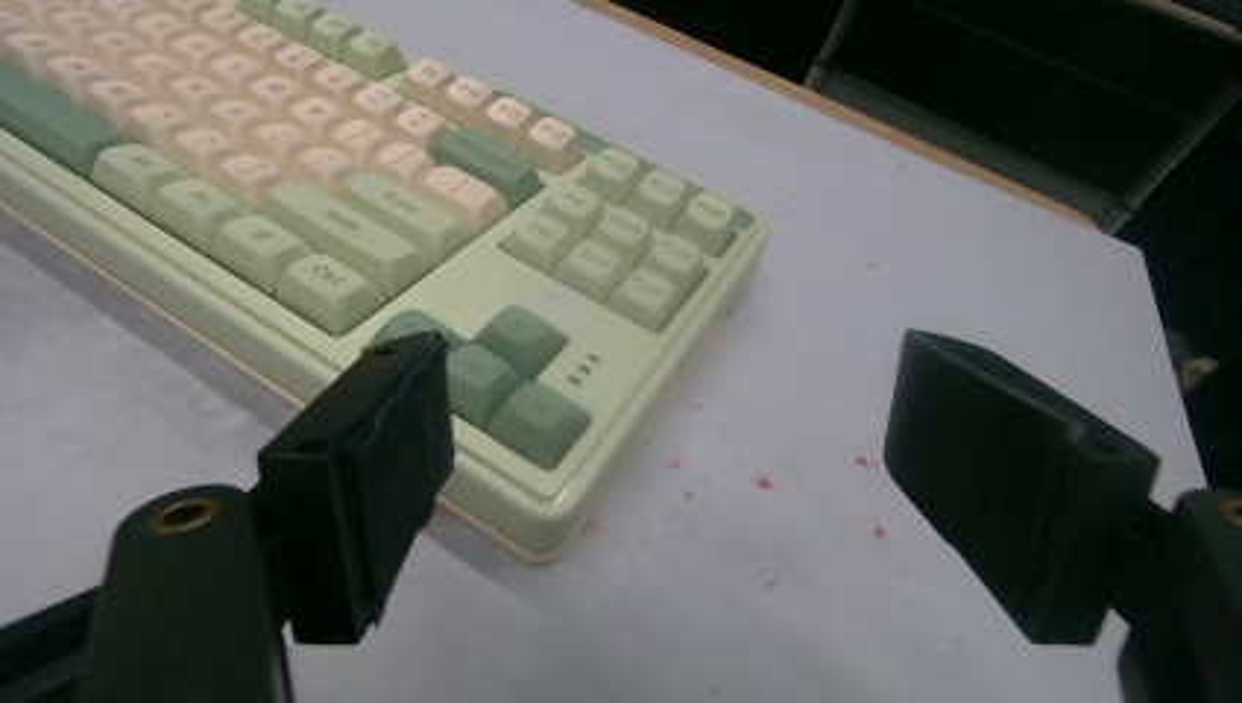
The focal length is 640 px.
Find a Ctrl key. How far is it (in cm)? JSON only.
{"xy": [326, 291], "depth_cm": 16.2}
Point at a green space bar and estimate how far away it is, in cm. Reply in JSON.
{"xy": [45, 121], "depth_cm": 18.2}
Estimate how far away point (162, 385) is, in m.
0.164
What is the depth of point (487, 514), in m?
0.150
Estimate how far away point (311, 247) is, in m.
0.177
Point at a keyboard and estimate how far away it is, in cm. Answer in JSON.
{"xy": [338, 200], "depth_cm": 19.2}
